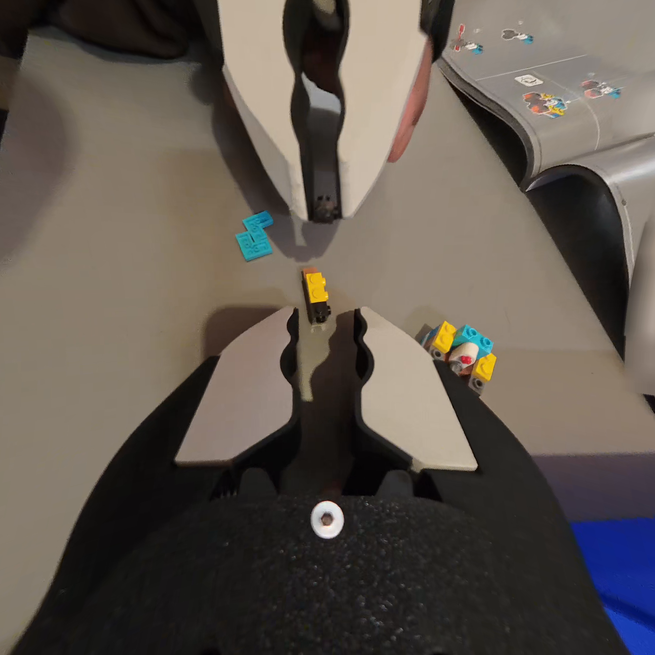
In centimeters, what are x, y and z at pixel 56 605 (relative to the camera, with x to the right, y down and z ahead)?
(-4.2, 4.3, 4.3)

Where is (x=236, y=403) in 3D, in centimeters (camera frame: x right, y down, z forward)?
(-2.5, 2.1, 7.7)

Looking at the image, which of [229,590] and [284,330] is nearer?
[229,590]

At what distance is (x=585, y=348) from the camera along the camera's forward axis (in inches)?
6.70

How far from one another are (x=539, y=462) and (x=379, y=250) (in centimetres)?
14.8

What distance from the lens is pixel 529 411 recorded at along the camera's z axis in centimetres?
15.6

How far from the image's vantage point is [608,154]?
17.4 centimetres

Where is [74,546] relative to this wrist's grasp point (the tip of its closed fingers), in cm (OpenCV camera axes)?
(-4.5, 4.7, -9.6)

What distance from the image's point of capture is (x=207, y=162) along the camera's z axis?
17.1 centimetres

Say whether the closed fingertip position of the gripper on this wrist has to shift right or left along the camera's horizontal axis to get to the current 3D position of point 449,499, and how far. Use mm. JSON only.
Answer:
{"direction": "right", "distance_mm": 26}

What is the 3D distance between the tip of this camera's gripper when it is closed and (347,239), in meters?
0.05

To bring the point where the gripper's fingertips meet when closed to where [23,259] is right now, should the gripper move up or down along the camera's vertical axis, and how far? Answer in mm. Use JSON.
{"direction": "up", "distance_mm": 27}

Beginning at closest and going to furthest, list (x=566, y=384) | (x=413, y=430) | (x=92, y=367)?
(x=413, y=430)
(x=92, y=367)
(x=566, y=384)

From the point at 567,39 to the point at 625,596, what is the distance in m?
0.39

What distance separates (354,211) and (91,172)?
16.4 cm

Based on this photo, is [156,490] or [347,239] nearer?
[156,490]

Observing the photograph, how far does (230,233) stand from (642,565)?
22.6 cm

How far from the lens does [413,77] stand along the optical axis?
0.09 m

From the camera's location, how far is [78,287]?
143 mm

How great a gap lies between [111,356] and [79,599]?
12.0cm

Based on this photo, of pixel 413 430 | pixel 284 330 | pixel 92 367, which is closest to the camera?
pixel 413 430

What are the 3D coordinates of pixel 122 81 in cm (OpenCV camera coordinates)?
(-13.3, -16.0, 17.8)

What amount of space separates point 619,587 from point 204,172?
0.25m

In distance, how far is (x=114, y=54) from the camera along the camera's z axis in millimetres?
183

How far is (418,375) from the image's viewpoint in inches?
3.49

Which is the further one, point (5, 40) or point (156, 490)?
point (5, 40)

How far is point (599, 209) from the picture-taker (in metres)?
0.20
